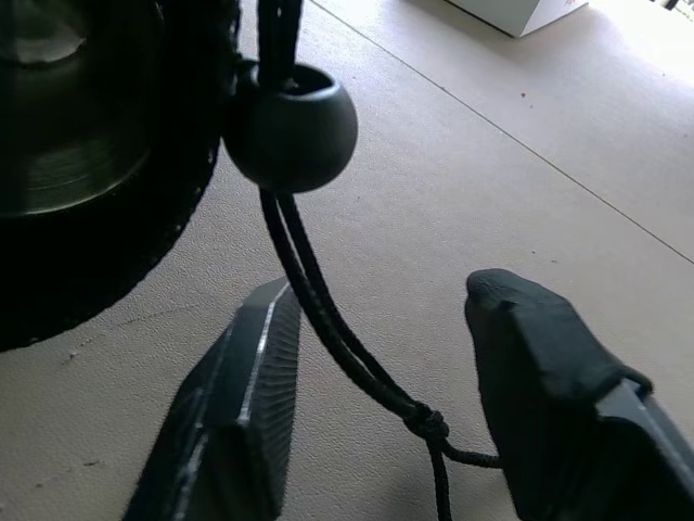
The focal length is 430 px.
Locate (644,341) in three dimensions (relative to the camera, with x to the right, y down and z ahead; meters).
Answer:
(0.098, 0.026, 0.137)

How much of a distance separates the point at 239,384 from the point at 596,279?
0.458 ft

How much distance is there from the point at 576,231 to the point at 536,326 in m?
0.119

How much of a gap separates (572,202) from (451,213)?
0.199 ft

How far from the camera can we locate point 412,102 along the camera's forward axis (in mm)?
201

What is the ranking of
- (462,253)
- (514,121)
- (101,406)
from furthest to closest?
(514,121)
(462,253)
(101,406)

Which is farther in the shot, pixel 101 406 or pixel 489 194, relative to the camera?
pixel 489 194

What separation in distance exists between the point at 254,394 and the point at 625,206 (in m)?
0.191

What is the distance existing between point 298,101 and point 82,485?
3.36 inches

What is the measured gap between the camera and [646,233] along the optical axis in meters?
0.177

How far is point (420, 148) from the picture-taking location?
0.180 m

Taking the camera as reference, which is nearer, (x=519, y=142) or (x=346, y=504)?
(x=346, y=504)

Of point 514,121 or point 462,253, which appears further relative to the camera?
point 514,121

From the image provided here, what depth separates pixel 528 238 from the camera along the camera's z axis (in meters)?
0.159

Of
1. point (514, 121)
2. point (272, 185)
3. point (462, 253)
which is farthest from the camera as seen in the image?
point (514, 121)

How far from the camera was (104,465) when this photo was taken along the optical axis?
0.087 m

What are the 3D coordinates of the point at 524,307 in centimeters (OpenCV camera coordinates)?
(3.1, 0.8, 7.3)

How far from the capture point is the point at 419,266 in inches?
5.46

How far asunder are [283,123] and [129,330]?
0.070 metres

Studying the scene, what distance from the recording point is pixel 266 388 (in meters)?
0.067

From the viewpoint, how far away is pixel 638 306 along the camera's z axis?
147 mm

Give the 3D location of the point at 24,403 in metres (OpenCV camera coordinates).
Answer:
(-0.069, 0.031, 0.092)

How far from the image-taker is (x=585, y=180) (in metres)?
0.192
